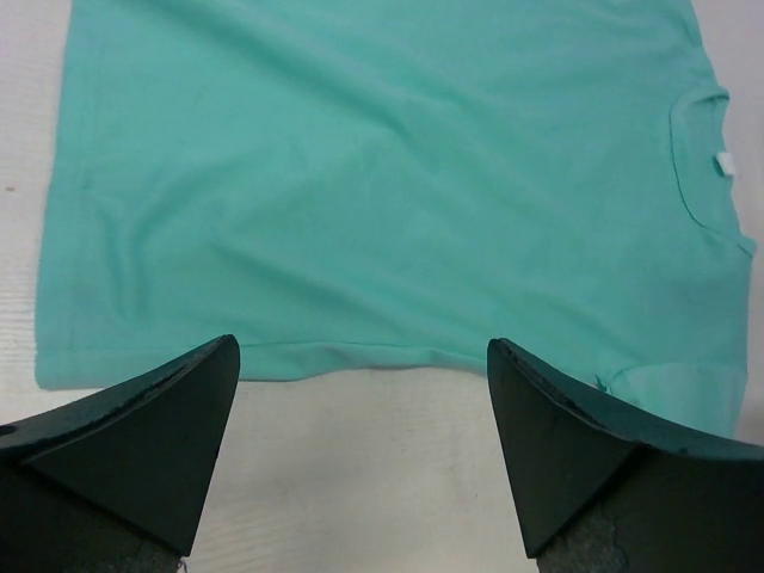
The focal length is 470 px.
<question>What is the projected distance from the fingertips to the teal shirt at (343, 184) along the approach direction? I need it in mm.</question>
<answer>163 mm</answer>
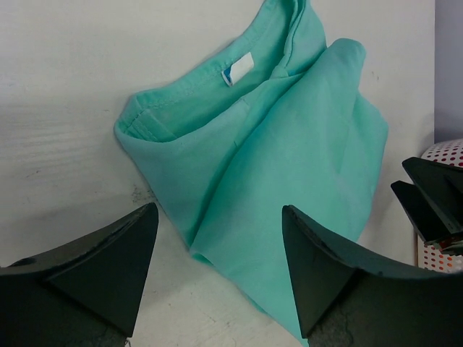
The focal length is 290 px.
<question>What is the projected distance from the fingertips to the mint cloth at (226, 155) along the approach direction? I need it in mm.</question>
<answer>57 mm</answer>
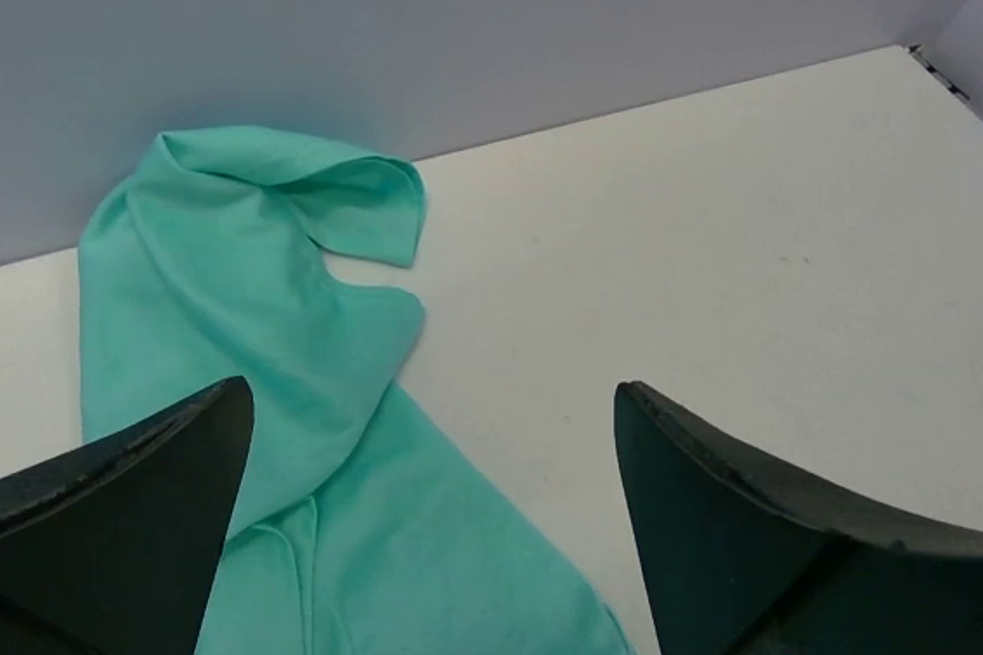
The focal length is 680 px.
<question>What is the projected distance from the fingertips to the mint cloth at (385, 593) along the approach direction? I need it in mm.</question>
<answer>21 mm</answer>
